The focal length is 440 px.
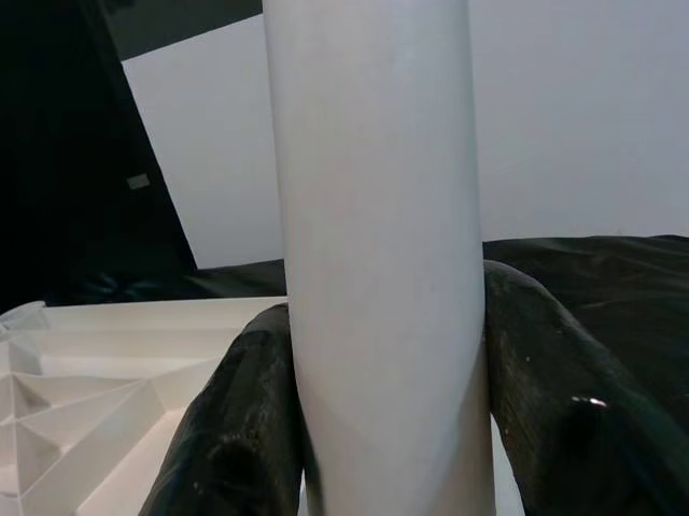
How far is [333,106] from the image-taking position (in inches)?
2.46

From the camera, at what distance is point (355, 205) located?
0.063 m

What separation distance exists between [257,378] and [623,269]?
0.423 meters

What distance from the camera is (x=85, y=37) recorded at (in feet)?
2.339

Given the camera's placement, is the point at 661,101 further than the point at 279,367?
Yes

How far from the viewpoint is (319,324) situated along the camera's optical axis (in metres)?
0.068

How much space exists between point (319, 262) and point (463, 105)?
33 millimetres

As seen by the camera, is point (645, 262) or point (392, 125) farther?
point (645, 262)

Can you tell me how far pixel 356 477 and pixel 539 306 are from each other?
1.53 inches

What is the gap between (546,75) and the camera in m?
0.473

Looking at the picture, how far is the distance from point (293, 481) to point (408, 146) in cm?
5.3

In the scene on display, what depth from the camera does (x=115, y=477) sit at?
0.816ft

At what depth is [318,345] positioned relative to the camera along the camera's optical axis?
0.068 metres

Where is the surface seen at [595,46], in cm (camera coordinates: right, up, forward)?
(25.9, 21.5, 45.0)

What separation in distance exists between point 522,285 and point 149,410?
0.300m

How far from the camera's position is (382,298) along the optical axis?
0.210 feet

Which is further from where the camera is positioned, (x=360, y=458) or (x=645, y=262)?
(x=645, y=262)

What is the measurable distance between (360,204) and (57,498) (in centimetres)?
27.0

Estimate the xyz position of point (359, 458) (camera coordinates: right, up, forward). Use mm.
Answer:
(2, -31, 67)

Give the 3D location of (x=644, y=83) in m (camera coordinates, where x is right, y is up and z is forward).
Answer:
(0.305, 0.175, 0.445)

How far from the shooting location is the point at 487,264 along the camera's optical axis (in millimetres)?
81
